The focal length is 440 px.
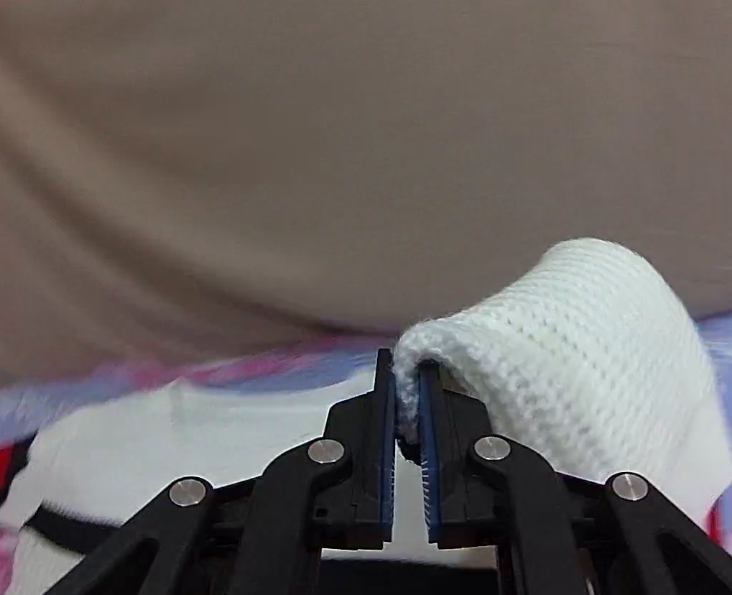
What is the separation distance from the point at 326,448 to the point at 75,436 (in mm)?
441

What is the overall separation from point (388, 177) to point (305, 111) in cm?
7.1

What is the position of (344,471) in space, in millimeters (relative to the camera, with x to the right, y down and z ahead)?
(-4, 33, 79)

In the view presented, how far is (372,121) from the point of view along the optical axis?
26.4 cm

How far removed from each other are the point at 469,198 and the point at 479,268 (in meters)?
0.060

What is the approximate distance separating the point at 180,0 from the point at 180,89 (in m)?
0.068

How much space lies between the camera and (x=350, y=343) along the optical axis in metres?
0.412

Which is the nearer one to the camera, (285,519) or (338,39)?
(285,519)

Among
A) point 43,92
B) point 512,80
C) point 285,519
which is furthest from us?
point 43,92

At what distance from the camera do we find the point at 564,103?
226 millimetres

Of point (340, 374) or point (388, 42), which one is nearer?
point (388, 42)

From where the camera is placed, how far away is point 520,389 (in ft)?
0.337

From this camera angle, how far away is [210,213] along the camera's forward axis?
0.345 meters

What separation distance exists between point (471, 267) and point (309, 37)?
0.647ft

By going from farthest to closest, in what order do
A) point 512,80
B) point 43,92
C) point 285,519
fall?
point 43,92, point 512,80, point 285,519

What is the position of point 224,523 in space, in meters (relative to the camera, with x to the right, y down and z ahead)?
(-0.025, 0.040, 0.069)

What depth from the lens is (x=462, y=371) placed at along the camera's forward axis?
0.107m

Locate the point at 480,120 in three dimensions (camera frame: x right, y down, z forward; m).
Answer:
(0.068, -0.106, 0.246)

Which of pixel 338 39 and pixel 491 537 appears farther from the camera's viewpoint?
pixel 338 39

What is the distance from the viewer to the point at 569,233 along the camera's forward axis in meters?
0.279

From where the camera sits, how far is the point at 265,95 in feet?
0.889

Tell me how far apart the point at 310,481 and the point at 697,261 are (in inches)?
12.50

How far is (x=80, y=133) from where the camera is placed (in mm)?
314
